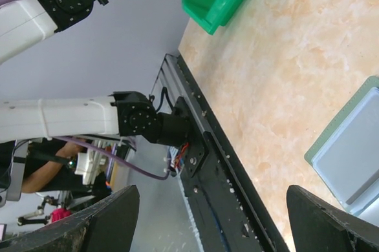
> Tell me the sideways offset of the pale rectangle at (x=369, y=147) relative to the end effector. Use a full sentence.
The off-center distance of the pale rectangle at (x=369, y=147) from the gripper centerline is 5.2 inches to the right.
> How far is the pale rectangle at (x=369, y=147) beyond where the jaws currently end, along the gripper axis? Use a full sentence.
The along-axis distance from the fingertips to the pale rectangle at (x=369, y=147) works out to 3.0 inches.
